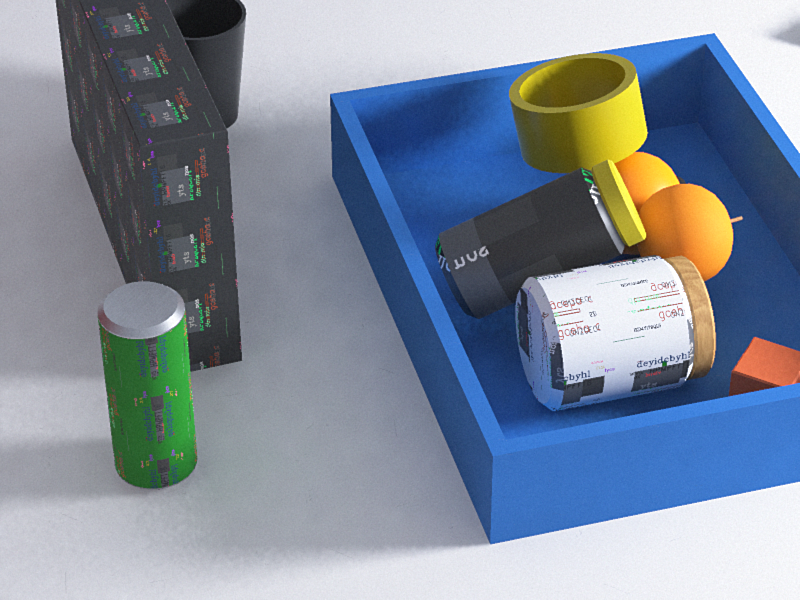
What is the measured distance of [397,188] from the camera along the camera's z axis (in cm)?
169.0

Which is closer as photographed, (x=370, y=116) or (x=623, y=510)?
(x=623, y=510)

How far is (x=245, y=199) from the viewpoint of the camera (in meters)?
1.685

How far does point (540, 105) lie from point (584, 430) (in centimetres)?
34.9

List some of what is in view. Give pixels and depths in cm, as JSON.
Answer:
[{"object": "box", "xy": [155, 161], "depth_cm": 141.9}, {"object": "jar", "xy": [538, 237], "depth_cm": 150.0}]

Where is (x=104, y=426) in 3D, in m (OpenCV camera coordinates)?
(-0.194, 0.083, 1.493)

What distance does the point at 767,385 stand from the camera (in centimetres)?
146.0

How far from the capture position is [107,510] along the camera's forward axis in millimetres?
1432

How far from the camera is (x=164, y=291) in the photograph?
1.389m

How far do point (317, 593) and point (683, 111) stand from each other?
1.828 feet

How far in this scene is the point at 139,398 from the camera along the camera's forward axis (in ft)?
4.567

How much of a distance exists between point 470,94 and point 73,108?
295 millimetres

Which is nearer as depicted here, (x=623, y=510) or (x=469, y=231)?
(x=623, y=510)

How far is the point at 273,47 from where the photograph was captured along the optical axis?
6.049 feet

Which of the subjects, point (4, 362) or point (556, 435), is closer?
point (556, 435)

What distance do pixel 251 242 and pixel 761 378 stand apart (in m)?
0.397

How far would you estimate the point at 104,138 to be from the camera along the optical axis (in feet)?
5.115

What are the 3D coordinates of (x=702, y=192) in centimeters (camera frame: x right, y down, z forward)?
(20.4, -7.3, 153.6)
